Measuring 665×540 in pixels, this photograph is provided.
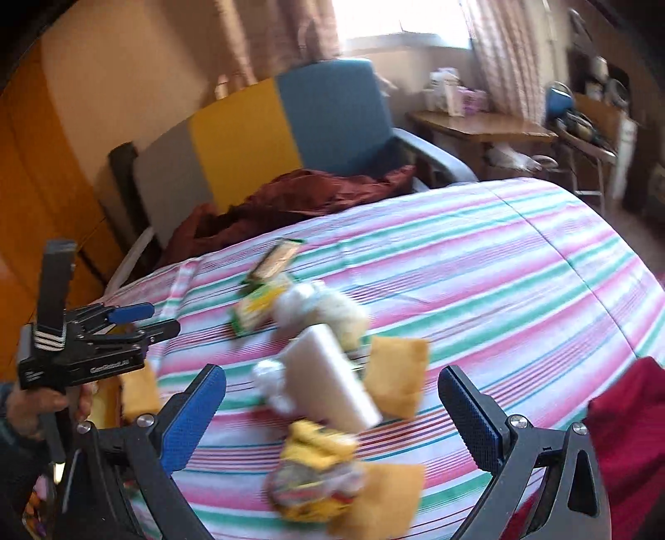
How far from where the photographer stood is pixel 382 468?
14.1 cm

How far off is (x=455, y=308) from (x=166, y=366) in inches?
15.86

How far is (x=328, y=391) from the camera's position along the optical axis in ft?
0.639

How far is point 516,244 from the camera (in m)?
0.311

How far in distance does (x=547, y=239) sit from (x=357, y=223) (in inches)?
13.14

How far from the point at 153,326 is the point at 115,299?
570 mm

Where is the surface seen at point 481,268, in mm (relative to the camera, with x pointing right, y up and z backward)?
(200, 30, -300)

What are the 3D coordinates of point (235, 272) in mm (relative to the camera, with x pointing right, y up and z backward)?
(-168, 33, -429)

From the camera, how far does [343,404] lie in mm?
186

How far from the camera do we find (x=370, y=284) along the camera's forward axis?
33.4cm

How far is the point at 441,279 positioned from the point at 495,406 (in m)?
0.255

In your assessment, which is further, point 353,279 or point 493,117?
point 493,117

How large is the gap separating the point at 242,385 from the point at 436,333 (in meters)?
0.226

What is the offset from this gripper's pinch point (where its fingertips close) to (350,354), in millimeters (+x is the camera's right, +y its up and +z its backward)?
(20, -31, -136)

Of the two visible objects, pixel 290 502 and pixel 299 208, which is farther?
pixel 299 208

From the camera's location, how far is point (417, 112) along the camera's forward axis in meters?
0.988

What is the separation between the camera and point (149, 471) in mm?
41

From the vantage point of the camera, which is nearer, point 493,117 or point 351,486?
point 351,486

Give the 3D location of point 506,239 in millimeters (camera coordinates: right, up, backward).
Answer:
(269, 79, -321)

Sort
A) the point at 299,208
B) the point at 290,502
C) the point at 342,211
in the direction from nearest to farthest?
the point at 290,502, the point at 342,211, the point at 299,208

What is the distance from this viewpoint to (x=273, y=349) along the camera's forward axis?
0.300 m

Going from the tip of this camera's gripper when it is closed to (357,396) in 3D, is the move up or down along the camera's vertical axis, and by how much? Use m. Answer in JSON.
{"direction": "down", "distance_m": 0.045}

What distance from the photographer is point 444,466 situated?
162 millimetres

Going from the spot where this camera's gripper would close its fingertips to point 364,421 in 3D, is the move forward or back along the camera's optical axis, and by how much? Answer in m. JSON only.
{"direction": "forward", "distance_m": 0.048}

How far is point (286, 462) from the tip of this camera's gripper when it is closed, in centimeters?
7.2

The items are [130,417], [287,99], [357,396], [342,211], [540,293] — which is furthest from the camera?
[287,99]

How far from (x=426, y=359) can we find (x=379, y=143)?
0.880m
